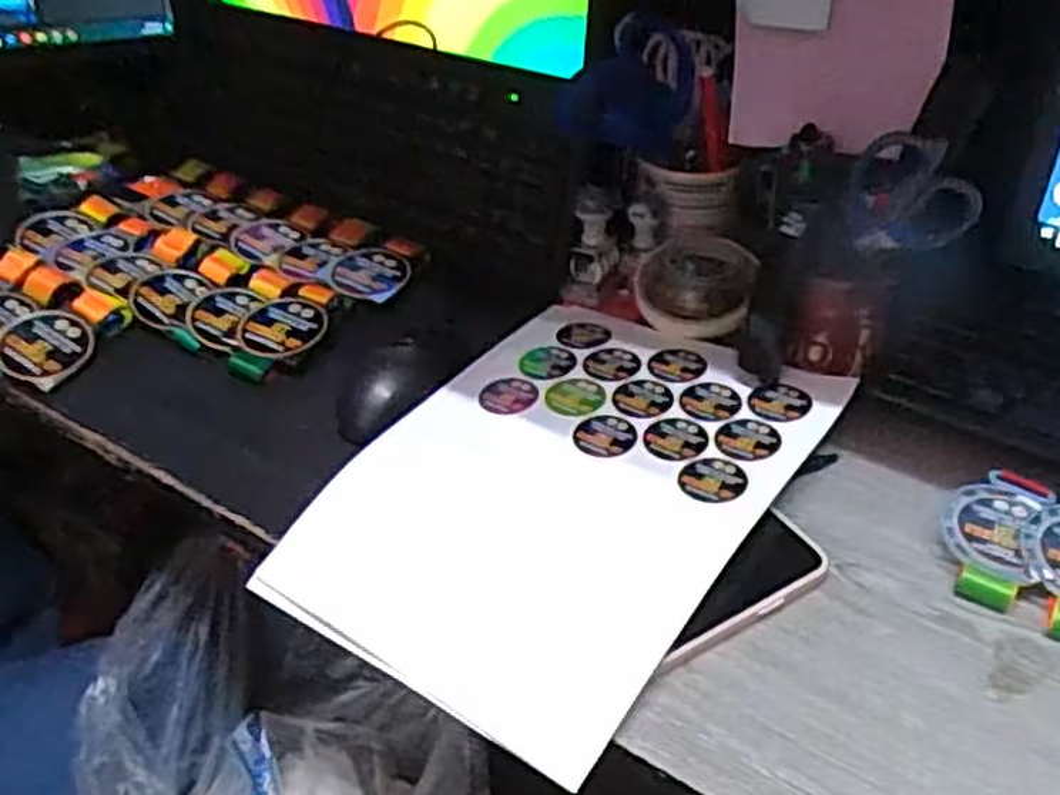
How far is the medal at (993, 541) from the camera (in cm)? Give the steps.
Edge pixels: (1002, 470), (1002, 612)
Actual size ≈ 7.6 cm
Size in pixels = 612 - 470 = 142 px
Focal length ≈ 960 px
Distance from the camera = focal length × actual size / size in pixels = 960 × 7.6 / 142 = 51.4 cm
